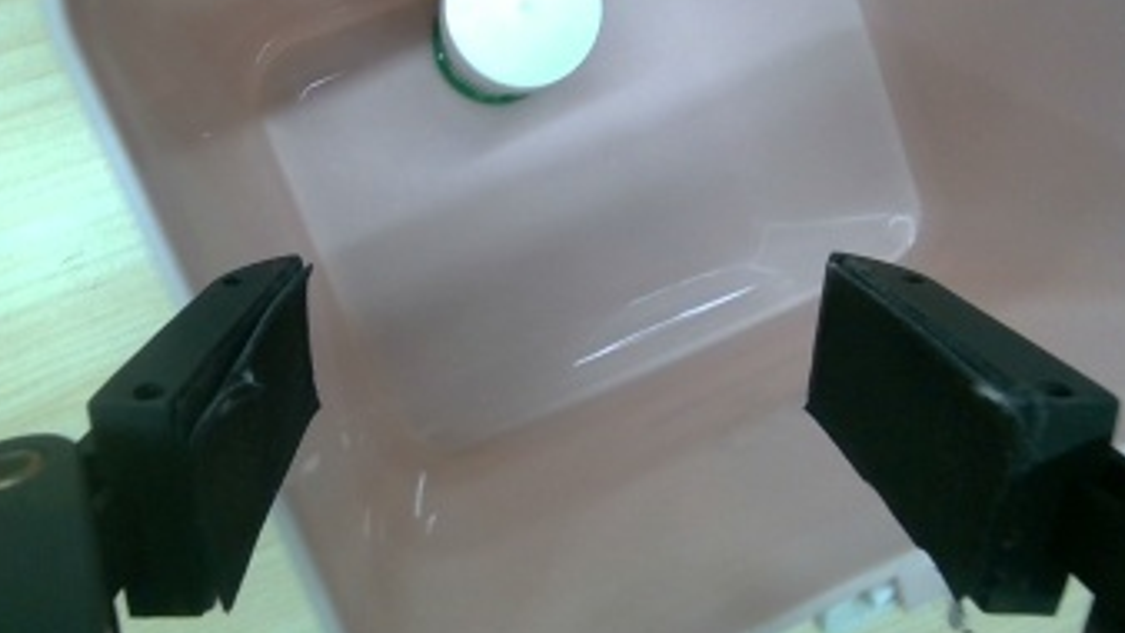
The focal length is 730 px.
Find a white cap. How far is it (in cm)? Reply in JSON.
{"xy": [524, 8], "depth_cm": 18.1}
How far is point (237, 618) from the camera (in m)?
0.240
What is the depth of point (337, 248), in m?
0.233
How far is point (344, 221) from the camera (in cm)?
23.3
